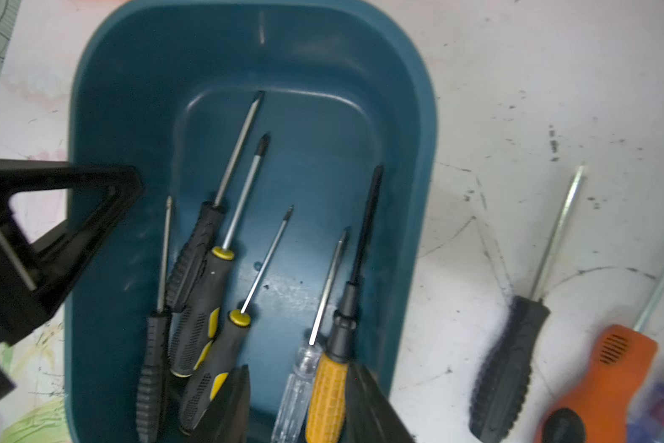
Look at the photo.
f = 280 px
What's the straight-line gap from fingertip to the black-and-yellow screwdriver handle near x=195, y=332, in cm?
~10.9 centimeters
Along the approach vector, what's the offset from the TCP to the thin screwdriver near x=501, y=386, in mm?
~32 millimeters
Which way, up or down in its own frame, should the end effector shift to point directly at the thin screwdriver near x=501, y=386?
Down
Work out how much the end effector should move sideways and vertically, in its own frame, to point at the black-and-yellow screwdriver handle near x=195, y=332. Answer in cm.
6.4 centimeters to the left / 5.3 centimeters down
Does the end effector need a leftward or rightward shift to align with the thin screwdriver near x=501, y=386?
Right
